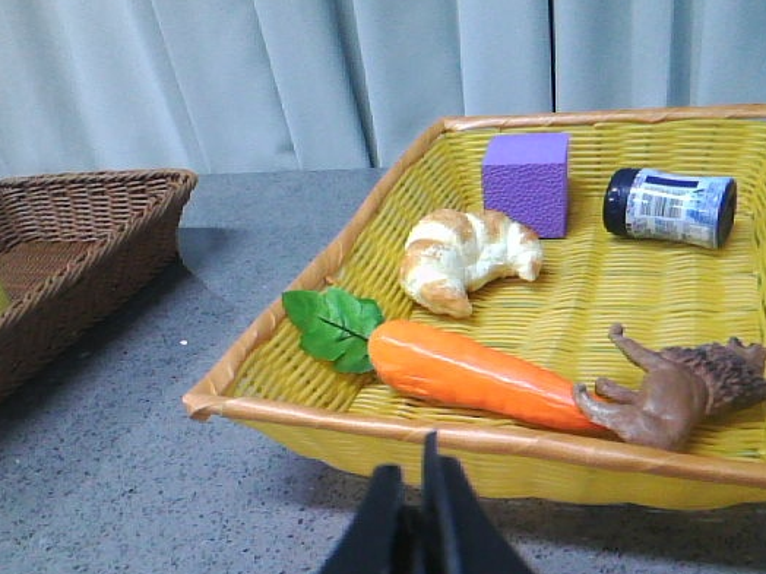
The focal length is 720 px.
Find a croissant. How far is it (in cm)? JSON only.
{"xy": [459, 250], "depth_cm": 47.2}
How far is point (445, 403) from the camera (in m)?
0.383
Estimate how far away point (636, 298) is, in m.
0.463
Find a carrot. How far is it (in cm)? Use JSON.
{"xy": [436, 365], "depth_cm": 37.6}
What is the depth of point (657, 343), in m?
0.422
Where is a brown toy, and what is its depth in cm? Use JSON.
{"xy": [693, 384], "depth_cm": 33.4}
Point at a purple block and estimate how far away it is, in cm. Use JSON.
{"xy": [524, 168], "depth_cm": 51.1}
